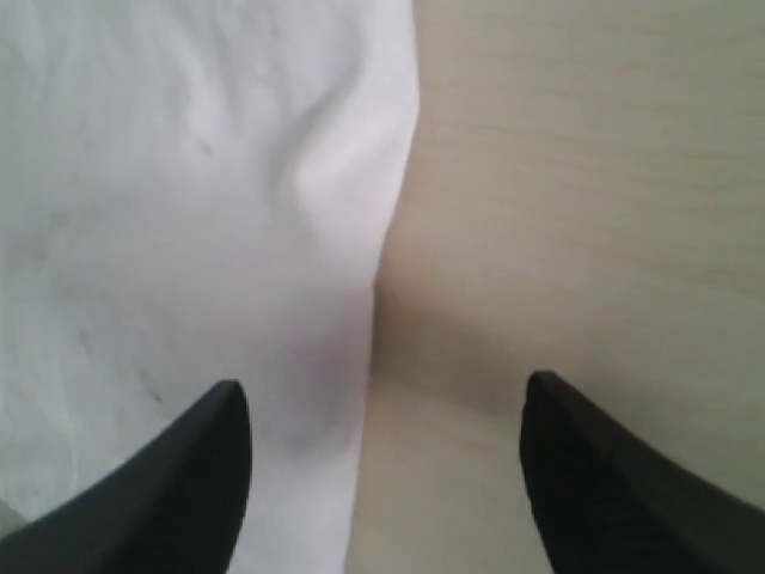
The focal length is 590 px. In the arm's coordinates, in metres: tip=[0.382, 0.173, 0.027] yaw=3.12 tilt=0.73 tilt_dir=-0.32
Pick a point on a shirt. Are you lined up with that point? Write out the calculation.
Shirt: pixel (181, 215)
Spot straight below the gripper: (470, 384)
Offset right in the image ≈ -0.099 m
Offset up in the image ≈ 0.035 m
Image right, in the arm's axes = (cos(yaw), sin(yaw)) = (cos(3.12), sin(3.12)) = (-1.000, 0.022)
Image up, in the arm's axes = (-sin(yaw), cos(yaw)) = (-0.022, -1.000)
Move = offset right * image right + offset up * image up = -0.099 * (-1.000, 0.022) + 0.035 * (-0.022, -1.000) = (0.098, -0.037) m
Target = tip + move = (0.382, 0.173) + (0.098, -0.037) = (0.480, 0.136) m
Length of the move = sqrt(0.098^2 + (-0.037)^2) = 0.105 m
Lined up (within 0.02 m)? 0.105 >= 0.02, so no
